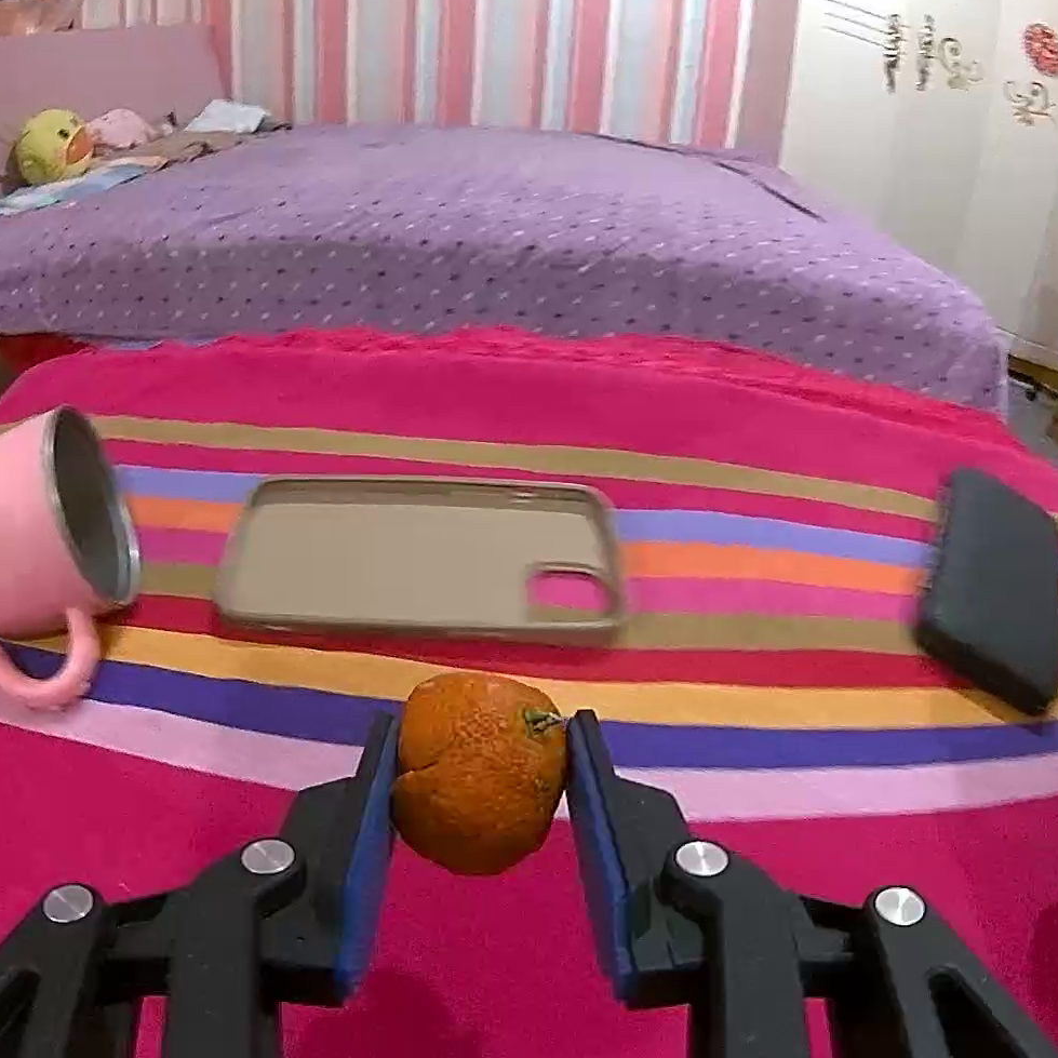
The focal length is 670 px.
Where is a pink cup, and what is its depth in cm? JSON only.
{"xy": [32, 547], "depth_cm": 17.8}
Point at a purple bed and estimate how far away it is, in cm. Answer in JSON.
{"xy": [438, 240], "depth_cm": 82.3}
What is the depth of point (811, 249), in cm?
83.6
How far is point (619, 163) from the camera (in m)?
1.288
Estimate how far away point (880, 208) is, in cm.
175.3
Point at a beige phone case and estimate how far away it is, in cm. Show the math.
Pixel: (423, 558)
Opposite edges: (222, 548), (624, 566)
Apparent size = √((624 − 222)² + (566 − 548)²) = 402 px
Real size ≈ 15.4 cm
Depth = focal length × real size ÷ apparent size = 670 × 15.4 ÷ 402 = 25.7 cm
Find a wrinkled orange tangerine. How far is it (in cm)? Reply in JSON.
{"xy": [478, 785], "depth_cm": 9.8}
